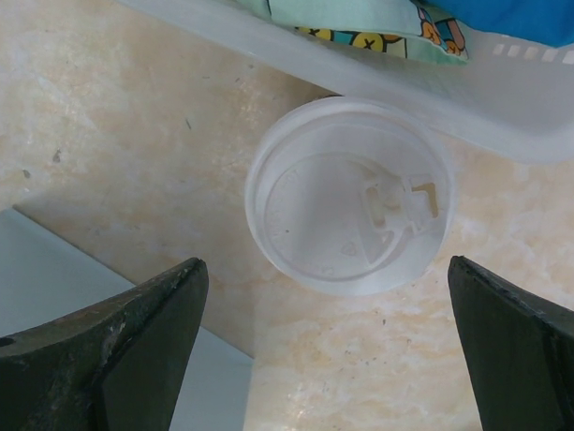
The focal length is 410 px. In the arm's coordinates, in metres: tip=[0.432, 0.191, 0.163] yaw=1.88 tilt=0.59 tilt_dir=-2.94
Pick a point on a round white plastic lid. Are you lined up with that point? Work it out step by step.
Round white plastic lid: at (350, 196)
Spot straight below the gripper: (324, 243)
Offset right in the image ~ 0.011 m
Offset up in the image ~ 0.021 m
Image right, in the arm's axes = (cos(yaw), sin(yaw)) = (cos(1.88), sin(1.88)) = (-0.304, 0.953)
Image up, in the arm's axes = (-sin(yaw), cos(yaw)) = (-0.953, -0.304)
Move = offset right * image right + offset up * image up = 0.011 * (-0.304, 0.953) + 0.021 * (-0.953, -0.304) = (-0.023, 0.004) m
New position = tip + move = (0.432, 0.191) + (-0.023, 0.004) = (0.409, 0.195) m
Length of the move = sqrt((-0.023)**2 + 0.004**2) = 0.023 m
Lined up (within 0.02 m)? 0.023 >= 0.02, so no
